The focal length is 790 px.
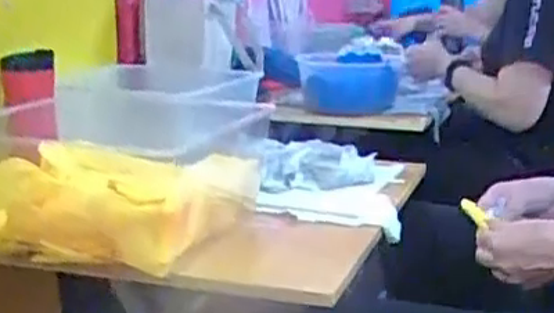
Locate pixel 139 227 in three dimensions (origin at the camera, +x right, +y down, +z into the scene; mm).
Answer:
(-137, 71, 802)

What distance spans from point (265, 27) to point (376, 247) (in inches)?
43.20

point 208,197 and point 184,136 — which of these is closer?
point 208,197

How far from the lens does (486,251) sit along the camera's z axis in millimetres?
849

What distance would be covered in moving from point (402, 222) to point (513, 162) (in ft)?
2.671

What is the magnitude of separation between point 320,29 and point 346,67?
1.795ft

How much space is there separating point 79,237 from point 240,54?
812 millimetres

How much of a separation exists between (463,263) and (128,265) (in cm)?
47.4

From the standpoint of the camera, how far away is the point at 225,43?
157.5 cm

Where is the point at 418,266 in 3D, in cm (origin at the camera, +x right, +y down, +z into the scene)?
(19.2, 14.9, 106.0)

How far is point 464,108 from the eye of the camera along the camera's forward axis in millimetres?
1602

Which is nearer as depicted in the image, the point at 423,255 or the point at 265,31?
the point at 423,255

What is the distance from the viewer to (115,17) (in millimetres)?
1488

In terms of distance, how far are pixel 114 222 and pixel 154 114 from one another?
0.390 metres

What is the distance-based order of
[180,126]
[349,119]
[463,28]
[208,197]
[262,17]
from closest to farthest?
[208,197] → [180,126] → [349,119] → [262,17] → [463,28]

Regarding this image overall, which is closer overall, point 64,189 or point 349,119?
point 64,189

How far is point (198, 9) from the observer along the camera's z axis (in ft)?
4.987

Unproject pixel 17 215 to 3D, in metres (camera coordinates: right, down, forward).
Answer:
(-0.277, 0.063, 0.869)

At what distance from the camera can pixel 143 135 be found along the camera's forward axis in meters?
1.225

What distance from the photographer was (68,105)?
1.192 m

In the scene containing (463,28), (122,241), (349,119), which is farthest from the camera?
(463,28)

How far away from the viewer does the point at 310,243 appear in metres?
1.043

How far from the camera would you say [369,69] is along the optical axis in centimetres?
153.9
